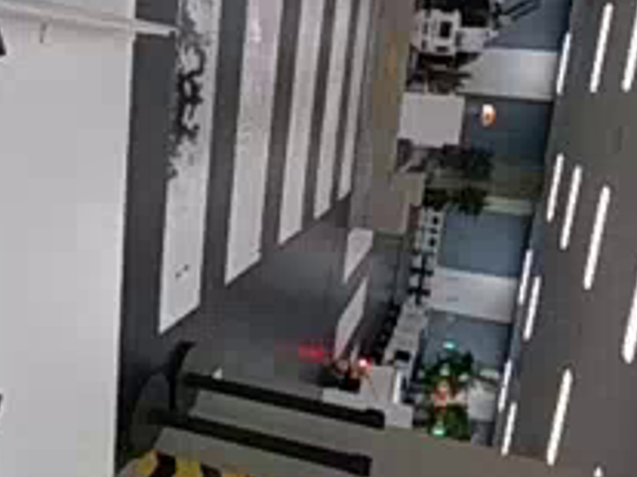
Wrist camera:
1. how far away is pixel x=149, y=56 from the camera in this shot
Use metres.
About 2.171 metres.
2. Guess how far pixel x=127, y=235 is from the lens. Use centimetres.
About 222.2 centimetres.
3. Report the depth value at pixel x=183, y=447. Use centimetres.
About 264.7 centimetres.
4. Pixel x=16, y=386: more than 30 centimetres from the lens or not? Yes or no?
Yes.
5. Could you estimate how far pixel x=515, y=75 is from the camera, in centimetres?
About 1350.0 centimetres.
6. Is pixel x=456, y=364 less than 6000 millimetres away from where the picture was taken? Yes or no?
No.
